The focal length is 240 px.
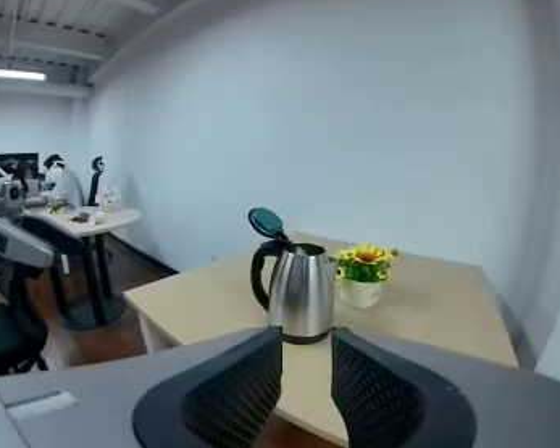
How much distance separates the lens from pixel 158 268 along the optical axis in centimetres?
277.2

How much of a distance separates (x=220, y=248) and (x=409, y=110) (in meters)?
1.686

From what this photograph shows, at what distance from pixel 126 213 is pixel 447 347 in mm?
2166

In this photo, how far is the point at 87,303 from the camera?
1797mm

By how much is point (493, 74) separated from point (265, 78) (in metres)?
1.323

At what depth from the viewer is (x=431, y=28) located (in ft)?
2.749

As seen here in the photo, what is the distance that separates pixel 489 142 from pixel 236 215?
5.358 ft

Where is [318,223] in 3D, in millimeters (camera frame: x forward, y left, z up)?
(1412, -227, 4)

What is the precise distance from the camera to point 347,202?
128.4 centimetres

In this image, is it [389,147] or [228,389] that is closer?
[228,389]

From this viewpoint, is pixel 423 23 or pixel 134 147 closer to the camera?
pixel 423 23

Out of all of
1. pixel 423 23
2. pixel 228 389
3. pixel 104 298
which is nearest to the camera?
pixel 228 389

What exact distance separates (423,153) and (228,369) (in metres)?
1.220

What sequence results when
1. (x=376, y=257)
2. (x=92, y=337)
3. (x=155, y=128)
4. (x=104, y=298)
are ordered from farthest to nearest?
(x=155, y=128) > (x=104, y=298) > (x=92, y=337) > (x=376, y=257)

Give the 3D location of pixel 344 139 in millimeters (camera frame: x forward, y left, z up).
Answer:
(1233, -344, 458)

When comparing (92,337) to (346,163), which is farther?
(92,337)

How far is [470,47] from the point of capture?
75.8 cm

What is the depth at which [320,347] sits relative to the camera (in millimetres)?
503

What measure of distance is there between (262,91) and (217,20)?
0.941 metres

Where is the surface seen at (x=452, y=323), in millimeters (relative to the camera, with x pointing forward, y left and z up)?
(550, -467, -280)

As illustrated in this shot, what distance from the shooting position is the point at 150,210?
268.6cm

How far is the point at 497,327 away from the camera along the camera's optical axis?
0.492 meters

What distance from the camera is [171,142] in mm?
2235
